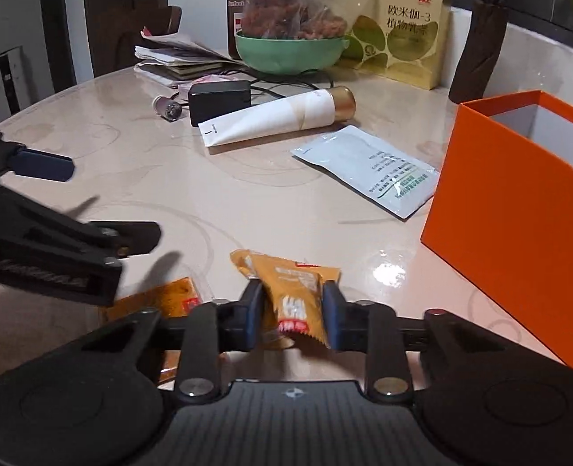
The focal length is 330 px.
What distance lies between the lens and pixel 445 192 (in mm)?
176

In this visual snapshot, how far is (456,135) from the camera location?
0.504 ft

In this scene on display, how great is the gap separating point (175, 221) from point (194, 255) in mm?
38

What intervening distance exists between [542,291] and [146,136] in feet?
1.209

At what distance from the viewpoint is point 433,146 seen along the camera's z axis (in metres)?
0.313

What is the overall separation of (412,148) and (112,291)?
0.963 ft

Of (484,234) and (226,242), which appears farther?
(226,242)

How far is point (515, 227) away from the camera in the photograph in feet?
0.461

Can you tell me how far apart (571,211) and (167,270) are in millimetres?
215

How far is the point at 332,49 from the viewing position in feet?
1.403

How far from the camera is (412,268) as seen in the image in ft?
0.626

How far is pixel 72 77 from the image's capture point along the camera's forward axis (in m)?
1.739

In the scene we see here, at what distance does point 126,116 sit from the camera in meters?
0.372

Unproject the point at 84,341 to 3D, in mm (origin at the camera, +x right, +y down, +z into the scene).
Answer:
(-50, 28, 69)

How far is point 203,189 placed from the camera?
249mm

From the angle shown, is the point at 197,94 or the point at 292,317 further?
the point at 197,94

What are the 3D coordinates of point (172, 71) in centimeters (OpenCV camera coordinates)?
(-19.3, -26.7, 48.7)

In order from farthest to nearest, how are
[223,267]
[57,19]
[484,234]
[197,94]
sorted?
[57,19] → [197,94] → [223,267] → [484,234]

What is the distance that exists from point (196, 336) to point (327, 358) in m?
0.088

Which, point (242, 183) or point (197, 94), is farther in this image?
point (197, 94)

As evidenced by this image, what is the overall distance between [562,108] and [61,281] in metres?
0.358

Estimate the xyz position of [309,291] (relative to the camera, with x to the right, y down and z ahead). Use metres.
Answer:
(0.009, 0.024, 0.132)

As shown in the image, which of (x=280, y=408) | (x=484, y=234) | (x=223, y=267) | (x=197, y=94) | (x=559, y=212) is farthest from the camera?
(x=197, y=94)
